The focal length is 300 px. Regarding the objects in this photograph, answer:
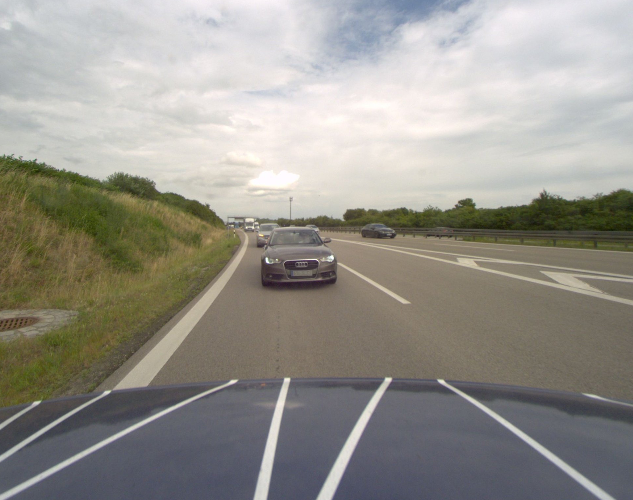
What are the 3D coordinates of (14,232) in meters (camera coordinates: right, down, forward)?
(-9.41, -0.54, 8.36)

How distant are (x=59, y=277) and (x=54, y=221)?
13.2ft

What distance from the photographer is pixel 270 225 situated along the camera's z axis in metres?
21.7

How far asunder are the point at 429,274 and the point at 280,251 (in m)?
4.94

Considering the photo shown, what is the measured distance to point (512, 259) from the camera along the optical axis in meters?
13.1

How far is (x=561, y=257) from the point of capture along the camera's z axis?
540 inches

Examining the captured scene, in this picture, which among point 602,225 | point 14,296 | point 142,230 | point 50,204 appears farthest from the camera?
point 602,225

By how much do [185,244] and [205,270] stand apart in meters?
12.1

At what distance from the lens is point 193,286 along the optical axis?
835 cm

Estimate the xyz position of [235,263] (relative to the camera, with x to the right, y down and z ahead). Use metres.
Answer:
(-3.64, 0.56, 12.95)

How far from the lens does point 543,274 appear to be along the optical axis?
9.46 m

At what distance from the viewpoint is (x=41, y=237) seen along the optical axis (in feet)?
29.2

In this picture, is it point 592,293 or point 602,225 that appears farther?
point 602,225

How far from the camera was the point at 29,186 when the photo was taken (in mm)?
11721

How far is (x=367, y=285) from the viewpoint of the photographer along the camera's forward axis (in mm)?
8223

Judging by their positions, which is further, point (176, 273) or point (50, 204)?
point (50, 204)

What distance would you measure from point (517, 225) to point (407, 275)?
39.8m

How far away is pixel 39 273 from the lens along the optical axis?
764 cm

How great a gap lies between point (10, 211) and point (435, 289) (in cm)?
1356

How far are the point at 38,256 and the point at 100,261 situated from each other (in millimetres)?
2212

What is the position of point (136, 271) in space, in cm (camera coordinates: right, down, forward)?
(-702, 81, 1104)

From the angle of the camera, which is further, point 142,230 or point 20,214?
point 142,230

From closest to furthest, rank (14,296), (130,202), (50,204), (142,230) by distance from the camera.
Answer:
1. (14,296)
2. (50,204)
3. (142,230)
4. (130,202)
